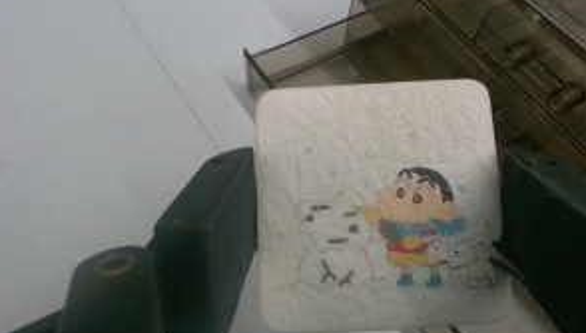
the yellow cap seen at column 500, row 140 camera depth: no yellow cap in view
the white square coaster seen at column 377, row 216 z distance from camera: 8.6 cm
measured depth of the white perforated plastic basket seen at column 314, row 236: can't see any white perforated plastic basket
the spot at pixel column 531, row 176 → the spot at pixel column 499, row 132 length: 11.7 cm
